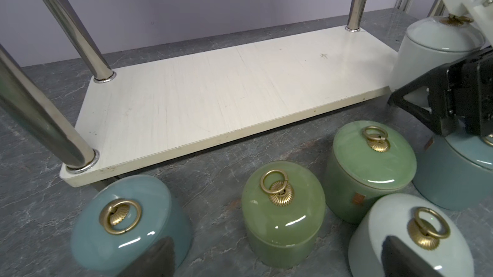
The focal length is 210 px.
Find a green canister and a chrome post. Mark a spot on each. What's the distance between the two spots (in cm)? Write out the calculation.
Green canister: pixel (283, 196), depth ≈ 17.6 cm
Chrome post: pixel (59, 8), depth ≈ 25.6 cm
Difference in the image plane ≈ 32.8 cm
Depth difference = 25.6 - 17.6 = 8.0 cm
Total distance = √(difference in the image plane² + depth difference²) = √(32.8² + 8.0²) = 33.8 cm
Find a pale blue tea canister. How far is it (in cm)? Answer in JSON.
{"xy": [134, 213], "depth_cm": 17.0}
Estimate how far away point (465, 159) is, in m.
0.213
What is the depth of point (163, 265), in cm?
9.2
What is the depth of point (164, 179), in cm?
28.7
